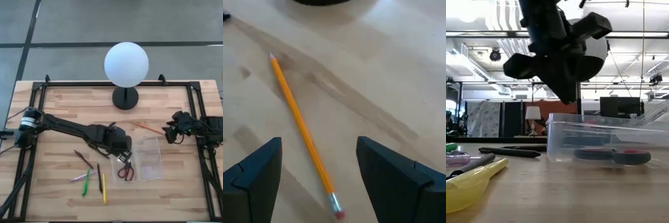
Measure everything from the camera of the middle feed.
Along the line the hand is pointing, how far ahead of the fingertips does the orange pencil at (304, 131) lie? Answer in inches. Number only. 3.2
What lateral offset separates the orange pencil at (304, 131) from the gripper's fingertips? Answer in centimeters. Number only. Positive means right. -1.1
